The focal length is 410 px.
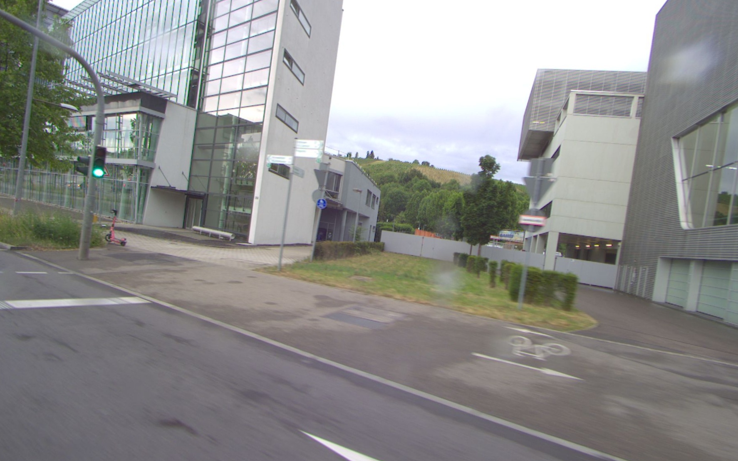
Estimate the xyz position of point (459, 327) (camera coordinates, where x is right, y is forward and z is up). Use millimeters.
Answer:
(1730, 7805, -1789)

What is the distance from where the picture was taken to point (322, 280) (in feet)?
38.2

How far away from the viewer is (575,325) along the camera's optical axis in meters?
9.28

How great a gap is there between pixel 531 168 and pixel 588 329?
157 inches

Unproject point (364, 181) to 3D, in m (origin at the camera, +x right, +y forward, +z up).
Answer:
(-0.60, 53.41, 6.07)

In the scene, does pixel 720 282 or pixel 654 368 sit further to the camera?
pixel 720 282

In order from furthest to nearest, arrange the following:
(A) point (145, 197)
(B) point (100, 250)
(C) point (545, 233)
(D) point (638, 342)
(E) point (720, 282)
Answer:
1. (C) point (545, 233)
2. (A) point (145, 197)
3. (E) point (720, 282)
4. (B) point (100, 250)
5. (D) point (638, 342)

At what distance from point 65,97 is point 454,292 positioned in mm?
20847

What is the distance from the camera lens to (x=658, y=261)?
28.6m

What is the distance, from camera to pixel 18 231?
42.2 feet

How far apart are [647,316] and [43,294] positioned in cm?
1957

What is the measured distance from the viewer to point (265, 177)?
2633 centimetres

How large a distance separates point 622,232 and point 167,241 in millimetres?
36414

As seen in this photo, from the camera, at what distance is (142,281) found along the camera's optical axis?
9.20 metres

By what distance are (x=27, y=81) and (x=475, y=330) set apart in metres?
21.3

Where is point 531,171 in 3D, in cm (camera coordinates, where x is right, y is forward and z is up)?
(413, 1050, 144)

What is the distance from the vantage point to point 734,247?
2008cm

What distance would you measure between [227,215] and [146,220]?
6600 millimetres

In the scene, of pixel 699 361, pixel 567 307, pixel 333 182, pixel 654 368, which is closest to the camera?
pixel 654 368

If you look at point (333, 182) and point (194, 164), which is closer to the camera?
point (194, 164)

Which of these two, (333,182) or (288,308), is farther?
(333,182)

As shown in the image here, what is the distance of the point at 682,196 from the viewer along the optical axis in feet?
87.8

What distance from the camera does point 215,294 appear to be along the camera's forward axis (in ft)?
28.1
